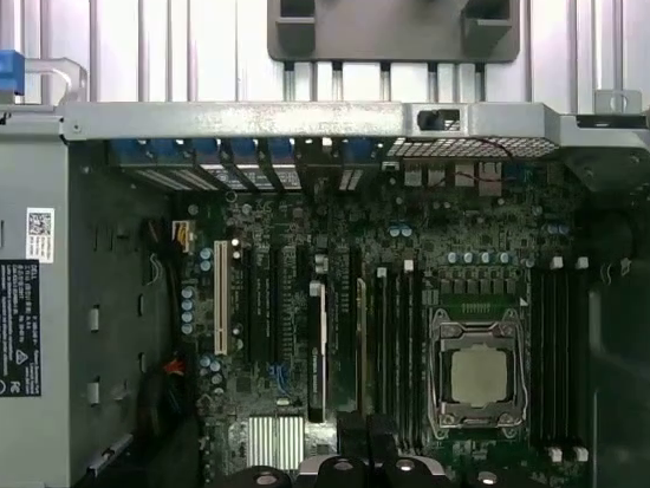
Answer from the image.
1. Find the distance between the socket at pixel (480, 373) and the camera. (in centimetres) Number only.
35.6
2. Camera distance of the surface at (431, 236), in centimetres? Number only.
36.7
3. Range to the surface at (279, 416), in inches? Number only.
14.2
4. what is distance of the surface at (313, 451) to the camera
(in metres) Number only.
0.356
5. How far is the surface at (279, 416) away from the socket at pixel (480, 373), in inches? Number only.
6.3
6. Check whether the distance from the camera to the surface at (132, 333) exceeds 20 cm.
Yes.
